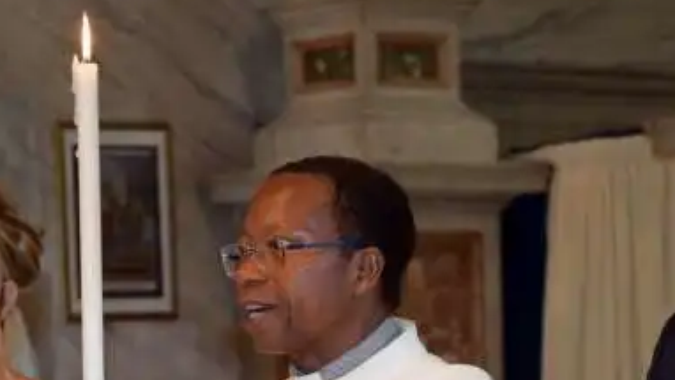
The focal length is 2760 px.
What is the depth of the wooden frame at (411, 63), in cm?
939.1
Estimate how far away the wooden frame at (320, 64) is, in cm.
944.5
